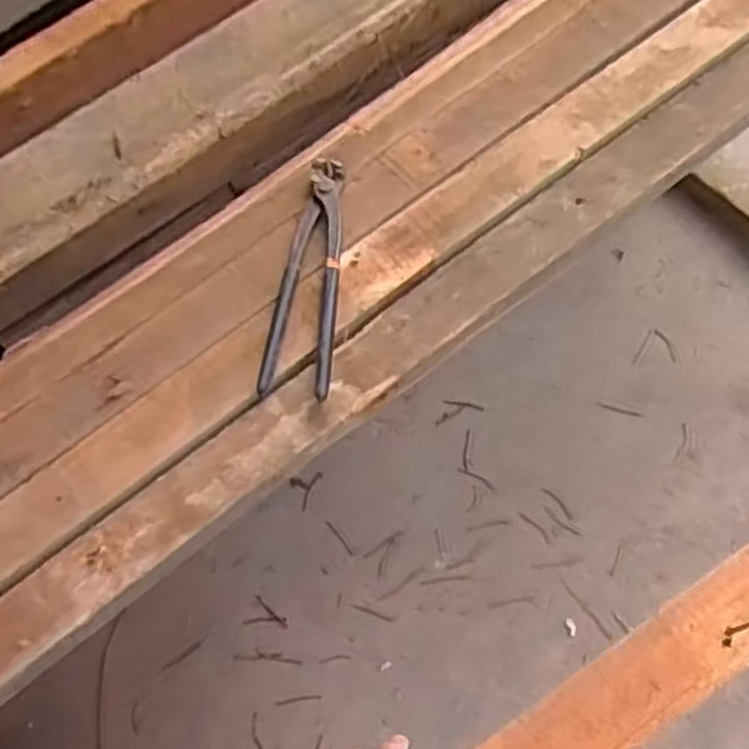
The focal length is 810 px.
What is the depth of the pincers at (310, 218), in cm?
68.3
